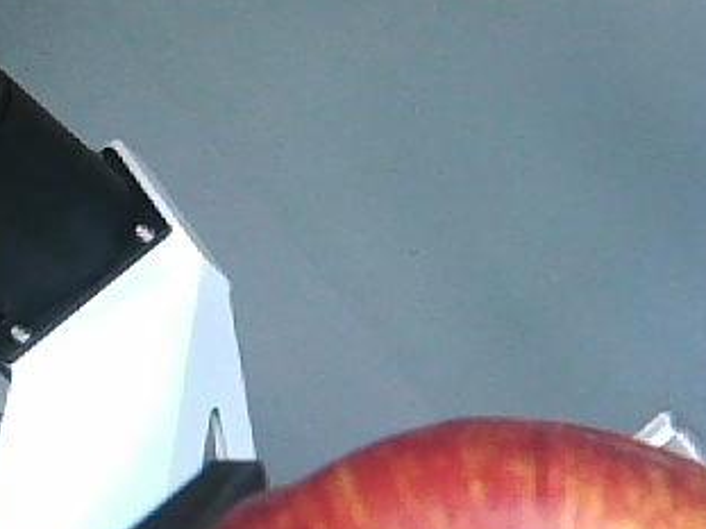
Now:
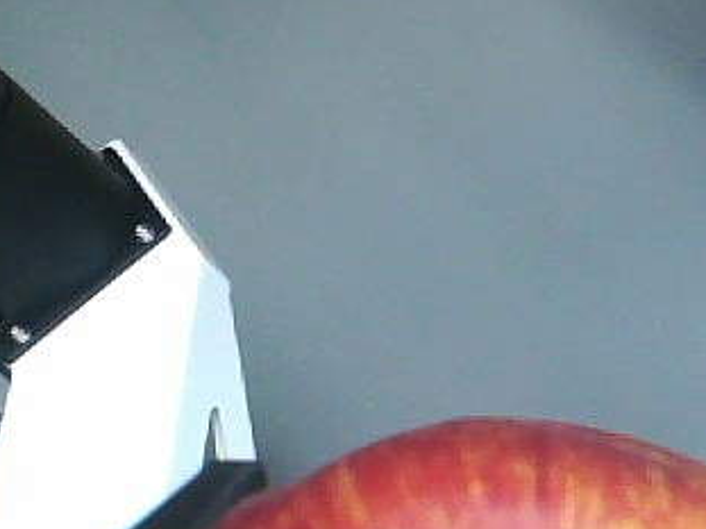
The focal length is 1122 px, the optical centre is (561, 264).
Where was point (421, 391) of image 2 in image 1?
[579, 257]
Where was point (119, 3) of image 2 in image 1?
out of view
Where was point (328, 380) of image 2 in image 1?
[483, 249]
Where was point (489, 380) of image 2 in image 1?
[649, 246]
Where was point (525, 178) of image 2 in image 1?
[673, 62]
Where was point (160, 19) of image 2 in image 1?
out of view
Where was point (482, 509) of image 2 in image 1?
moved
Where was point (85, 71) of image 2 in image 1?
out of view
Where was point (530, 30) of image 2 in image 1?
out of view
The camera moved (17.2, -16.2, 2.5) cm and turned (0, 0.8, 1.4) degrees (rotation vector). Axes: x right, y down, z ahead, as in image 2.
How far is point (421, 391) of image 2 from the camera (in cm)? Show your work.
Same point in image 1: (579, 257)
Lens distortion: small
Corrected for the turn = (579, 257) rotated by (0, -0.8, -1.4) degrees = (563, 257)
Parallax in x = 563 - 421 = 142 px
Pixels from centre = 563 - 561 = 2 px
Depth = (focal length * move right - pixels from centre * move ahead) / parallax = (1122 * 17.2 - 2 * 2.5) / 142 = (19298.4 - 5) / 142 = 19293.4 / 142 = 135.9 cm
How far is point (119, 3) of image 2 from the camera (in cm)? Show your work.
Same point in image 1: out of view, so can't triangulate
Estimated depth ~ 206.7 cm
